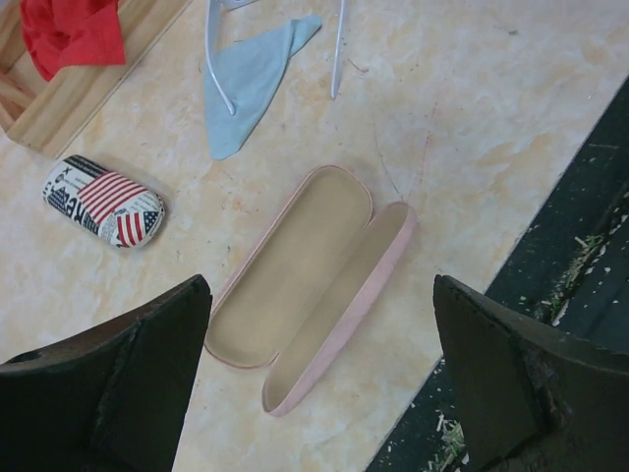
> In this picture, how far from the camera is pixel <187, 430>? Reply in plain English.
Depth: 29 cm.
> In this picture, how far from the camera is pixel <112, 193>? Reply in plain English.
Depth: 35 cm.
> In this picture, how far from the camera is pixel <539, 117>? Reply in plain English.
Depth: 27 cm.
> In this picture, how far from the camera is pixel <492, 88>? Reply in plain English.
Depth: 29 cm.
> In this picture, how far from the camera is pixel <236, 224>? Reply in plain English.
Depth: 34 cm.
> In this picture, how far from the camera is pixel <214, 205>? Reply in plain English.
Depth: 35 cm.
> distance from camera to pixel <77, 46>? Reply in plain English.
Its depth is about 40 cm.
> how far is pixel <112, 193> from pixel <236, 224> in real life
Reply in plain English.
Straight line: 12 cm.
